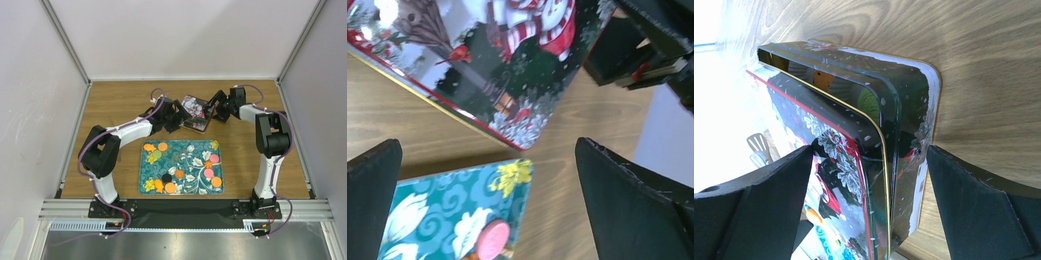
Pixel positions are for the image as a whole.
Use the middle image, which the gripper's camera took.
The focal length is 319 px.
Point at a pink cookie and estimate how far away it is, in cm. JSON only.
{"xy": [493, 238], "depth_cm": 32.9}
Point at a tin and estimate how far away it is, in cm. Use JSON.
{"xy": [472, 8], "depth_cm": 14.8}
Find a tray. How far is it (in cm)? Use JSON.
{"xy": [431, 228], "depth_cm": 26.7}
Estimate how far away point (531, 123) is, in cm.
21.4
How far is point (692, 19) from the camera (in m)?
0.196
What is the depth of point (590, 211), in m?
0.128
